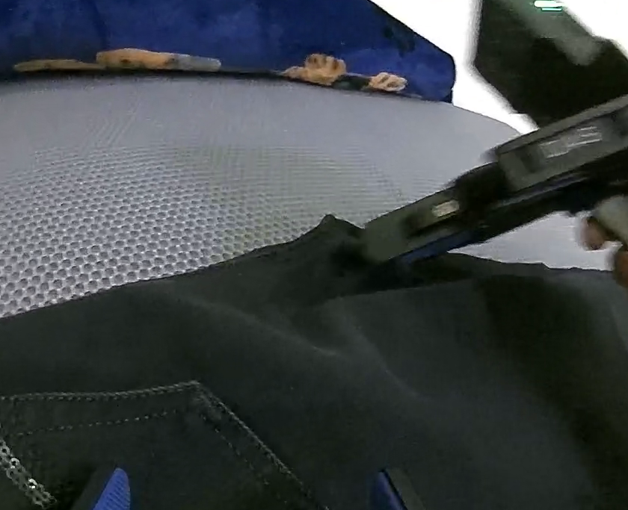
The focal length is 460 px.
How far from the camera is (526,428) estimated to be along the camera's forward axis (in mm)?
192

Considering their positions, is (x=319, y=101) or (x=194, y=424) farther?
(x=319, y=101)

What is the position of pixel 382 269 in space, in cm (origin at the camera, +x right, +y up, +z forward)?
(3.4, -0.7, 22.9)

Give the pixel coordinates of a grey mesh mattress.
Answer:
[96,205]

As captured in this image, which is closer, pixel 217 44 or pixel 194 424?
pixel 194 424

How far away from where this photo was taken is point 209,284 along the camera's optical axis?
0.609ft

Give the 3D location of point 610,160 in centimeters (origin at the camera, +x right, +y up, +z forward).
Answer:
(11.4, 4.2, 14.7)

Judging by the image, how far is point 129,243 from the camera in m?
0.201

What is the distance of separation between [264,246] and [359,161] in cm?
15.5

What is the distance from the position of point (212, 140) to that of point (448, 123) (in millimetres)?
350

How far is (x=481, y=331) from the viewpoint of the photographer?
22.8 cm

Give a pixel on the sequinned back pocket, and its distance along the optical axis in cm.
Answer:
(170, 466), 11.9 cm

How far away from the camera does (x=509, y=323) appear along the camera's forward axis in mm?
240

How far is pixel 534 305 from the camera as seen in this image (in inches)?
10.15

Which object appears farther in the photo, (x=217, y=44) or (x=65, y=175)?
(x=217, y=44)

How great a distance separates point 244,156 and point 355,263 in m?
0.120

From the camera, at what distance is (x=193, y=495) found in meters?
0.116

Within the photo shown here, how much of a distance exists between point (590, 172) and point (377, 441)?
0.132 m

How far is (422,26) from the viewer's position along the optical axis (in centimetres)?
59.0
